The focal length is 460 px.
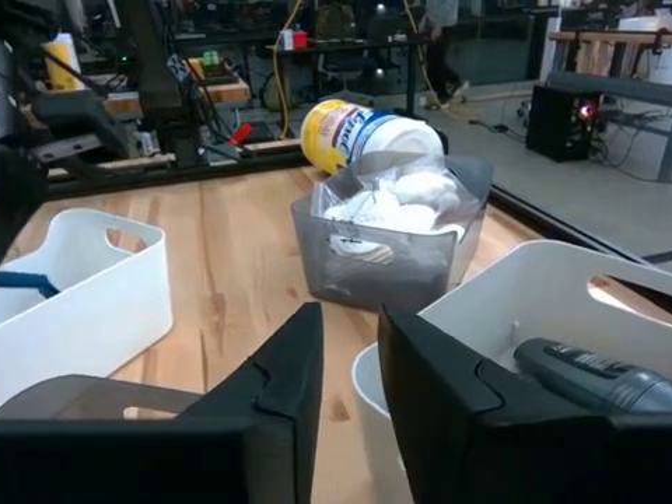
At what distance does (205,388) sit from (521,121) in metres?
4.669

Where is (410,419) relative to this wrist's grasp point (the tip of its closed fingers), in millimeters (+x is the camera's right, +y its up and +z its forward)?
(8, -12, -27)

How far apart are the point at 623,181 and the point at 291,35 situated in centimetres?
282.4

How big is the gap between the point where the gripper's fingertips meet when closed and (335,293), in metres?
0.281

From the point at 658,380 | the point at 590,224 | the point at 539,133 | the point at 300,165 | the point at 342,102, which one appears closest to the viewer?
the point at 658,380

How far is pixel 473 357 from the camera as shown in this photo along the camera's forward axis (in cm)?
7.7

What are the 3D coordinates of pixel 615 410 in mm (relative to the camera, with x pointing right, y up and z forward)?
(143, -81, 239)

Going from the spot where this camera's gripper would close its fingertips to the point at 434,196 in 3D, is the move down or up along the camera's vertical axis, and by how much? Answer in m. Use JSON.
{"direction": "up", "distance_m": 0.073}

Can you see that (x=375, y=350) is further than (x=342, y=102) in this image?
No

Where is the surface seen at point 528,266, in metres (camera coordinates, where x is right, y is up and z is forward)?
(0.130, -0.010, 0.315)

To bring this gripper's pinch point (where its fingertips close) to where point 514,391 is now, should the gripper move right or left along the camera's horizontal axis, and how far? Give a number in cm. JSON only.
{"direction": "right", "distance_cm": 2.0}

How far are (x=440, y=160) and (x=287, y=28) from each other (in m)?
3.840

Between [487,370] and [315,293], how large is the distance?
13.07 inches

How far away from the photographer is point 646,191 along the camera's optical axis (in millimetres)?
2949

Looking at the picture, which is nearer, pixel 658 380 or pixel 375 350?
pixel 375 350

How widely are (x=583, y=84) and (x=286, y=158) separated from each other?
3534 mm

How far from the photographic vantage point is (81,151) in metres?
0.296

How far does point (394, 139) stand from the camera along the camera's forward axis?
20.97 inches

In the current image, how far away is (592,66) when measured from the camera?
142.75 inches

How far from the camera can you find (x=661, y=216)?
262.0 centimetres

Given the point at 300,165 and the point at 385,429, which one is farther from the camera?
the point at 300,165

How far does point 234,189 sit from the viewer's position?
26.54 inches

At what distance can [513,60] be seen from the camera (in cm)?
470.8

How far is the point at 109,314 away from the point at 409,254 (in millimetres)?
217

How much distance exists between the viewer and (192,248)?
50.5 centimetres

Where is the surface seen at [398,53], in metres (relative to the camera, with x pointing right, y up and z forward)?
(0.612, 1.968, 4.531)

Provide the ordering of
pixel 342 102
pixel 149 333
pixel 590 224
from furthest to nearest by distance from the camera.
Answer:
pixel 590 224, pixel 342 102, pixel 149 333
